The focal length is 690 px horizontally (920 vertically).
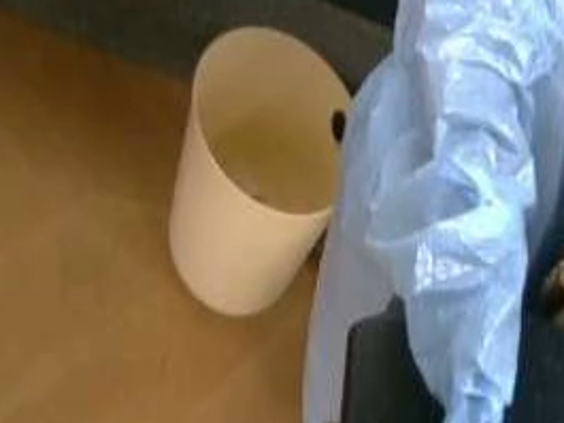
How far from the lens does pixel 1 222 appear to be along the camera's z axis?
0.97 m

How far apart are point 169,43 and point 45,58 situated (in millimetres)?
176

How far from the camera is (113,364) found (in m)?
0.93

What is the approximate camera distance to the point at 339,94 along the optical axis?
0.93 meters

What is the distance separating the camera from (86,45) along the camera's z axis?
112.6 cm

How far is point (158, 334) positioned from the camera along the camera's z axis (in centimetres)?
97.0

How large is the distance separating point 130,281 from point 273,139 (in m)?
0.25

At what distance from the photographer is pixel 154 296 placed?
0.99 m

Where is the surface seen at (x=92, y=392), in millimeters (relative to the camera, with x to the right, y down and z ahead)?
(-236, 174, 910)

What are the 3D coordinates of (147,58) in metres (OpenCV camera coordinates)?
(-0.201, -0.175, 1.142)

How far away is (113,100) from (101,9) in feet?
0.33

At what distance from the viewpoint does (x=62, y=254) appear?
976 mm

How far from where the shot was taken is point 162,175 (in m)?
1.08

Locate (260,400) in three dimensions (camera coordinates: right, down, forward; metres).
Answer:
(-0.027, 0.201, 0.977)

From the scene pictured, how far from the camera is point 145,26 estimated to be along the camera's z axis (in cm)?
111.1
